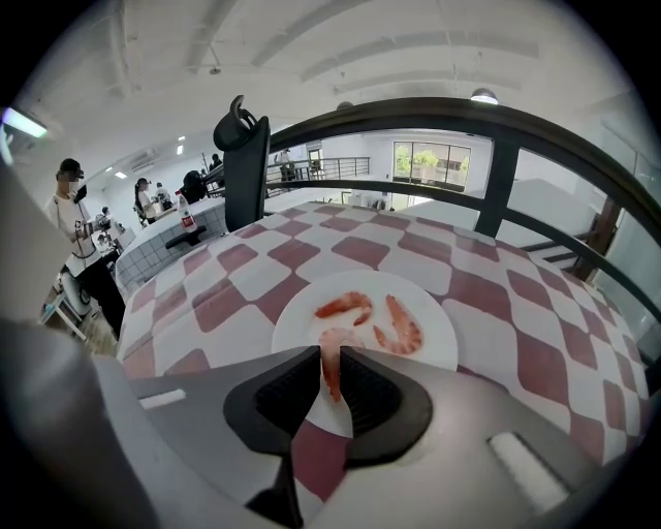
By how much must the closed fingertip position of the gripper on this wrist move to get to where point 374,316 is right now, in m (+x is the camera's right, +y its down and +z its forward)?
(0.045, -0.010, 0.028)

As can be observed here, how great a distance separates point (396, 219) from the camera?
32.0 cm

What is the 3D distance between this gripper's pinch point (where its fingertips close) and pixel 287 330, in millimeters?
37

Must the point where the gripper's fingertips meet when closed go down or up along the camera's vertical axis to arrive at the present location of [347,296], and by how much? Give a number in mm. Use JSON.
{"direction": "up", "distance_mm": 26}

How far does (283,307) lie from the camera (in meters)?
0.160

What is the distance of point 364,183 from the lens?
0.456 meters

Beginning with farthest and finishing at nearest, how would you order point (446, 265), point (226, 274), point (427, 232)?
point (427, 232), point (226, 274), point (446, 265)

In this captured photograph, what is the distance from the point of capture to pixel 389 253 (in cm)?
21.7

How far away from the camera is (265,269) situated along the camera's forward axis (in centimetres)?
21.7

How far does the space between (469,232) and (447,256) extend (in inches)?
5.22

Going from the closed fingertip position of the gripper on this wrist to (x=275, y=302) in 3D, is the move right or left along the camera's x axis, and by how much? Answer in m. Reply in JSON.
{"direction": "left", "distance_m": 0.055}

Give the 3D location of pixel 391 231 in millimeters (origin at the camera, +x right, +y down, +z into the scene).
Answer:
(111, -67, 273)

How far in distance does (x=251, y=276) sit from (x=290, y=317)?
110mm

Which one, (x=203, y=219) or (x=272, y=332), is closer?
(x=272, y=332)

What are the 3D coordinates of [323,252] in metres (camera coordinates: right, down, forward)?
(-0.012, -0.024, 0.237)

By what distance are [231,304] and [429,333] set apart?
20.7 centimetres

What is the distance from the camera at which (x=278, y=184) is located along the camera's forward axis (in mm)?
724

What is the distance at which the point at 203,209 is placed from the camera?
75.5cm

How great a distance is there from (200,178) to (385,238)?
2489mm

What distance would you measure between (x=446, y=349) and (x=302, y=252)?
21.7 cm

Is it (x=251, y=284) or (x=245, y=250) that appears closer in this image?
(x=251, y=284)

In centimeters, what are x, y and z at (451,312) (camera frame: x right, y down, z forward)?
(11.8, 4.3, 12.9)

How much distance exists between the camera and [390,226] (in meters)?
0.291

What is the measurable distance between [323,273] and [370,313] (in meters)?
0.083

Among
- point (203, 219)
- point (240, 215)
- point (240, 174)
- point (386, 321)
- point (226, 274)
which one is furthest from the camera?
point (203, 219)

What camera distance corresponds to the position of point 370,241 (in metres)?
0.252
